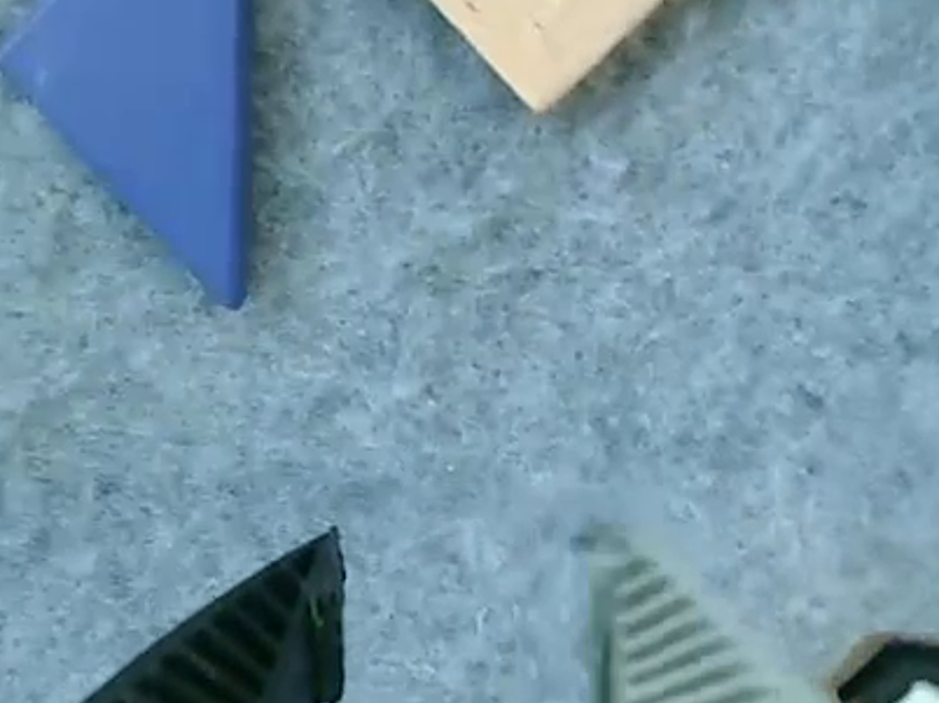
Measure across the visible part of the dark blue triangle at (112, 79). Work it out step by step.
Actual size ≈ 3.3 cm
Edges: (10, 79), (248, 79)
Size in the image = 248 - 10 = 238 px
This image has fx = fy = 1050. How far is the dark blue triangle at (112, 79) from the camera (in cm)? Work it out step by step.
Distance from the camera = focal length × actual size / size in the image = 1050 × 3.3 / 238 = 14.6 cm
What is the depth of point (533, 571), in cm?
17.4
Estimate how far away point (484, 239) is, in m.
0.155
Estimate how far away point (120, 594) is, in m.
0.183
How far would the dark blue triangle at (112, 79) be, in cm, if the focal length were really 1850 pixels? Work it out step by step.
Distance from the camera = focal length × actual size / size in the image = 1850 × 3.3 / 238 = 25.7 cm
